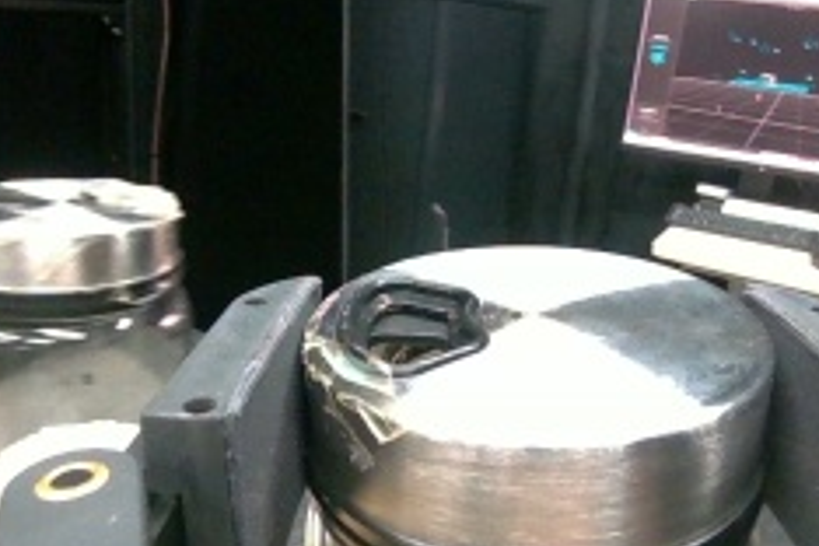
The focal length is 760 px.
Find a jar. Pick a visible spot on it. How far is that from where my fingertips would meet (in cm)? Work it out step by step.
Where the fingertips would meet: at (521, 324), depth ≈ 11.2 cm
Jar: at (540, 376), depth ≈ 8.1 cm
Forward = object depth - fingertip depth = 8.1 - 11.2 = -3.1 cm
Right of the fingertips ≈ 0.0 cm
Down from the fingertips ≈ 0.4 cm
Distance = √(forward² + right² + down²) = √((-3.1)² + 0.0² + 0.4²) = 3.1 cm
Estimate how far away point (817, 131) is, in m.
1.705
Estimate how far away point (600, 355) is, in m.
0.085
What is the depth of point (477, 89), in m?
1.747
